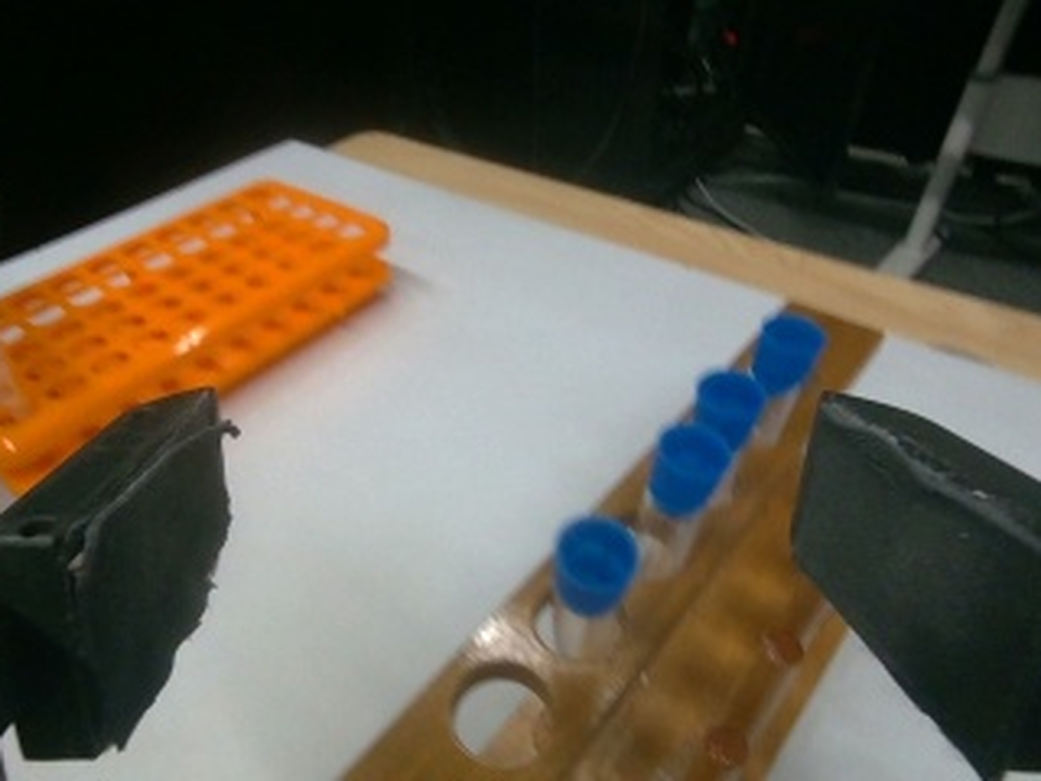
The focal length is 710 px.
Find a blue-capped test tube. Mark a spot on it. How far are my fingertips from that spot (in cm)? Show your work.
Where the fingertips would meet: at (493, 430), depth ≈ 11.2 cm
Blue-capped test tube: at (593, 548), depth ≈ 14.3 cm
Forward = object depth - fingertip depth = 14.3 - 11.2 = 3.1 cm
Right of the fingertips ≈ 2.3 cm
Down from the fingertips ≈ 2.6 cm
Straight-line distance = √(forward² + right² + down²) = √(3.1² + 2.3² + 2.6²) = 4.7 cm
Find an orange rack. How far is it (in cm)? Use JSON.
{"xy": [174, 314], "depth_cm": 36.1}
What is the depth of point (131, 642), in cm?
7.1
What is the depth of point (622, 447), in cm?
33.3
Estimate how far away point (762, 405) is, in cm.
16.9
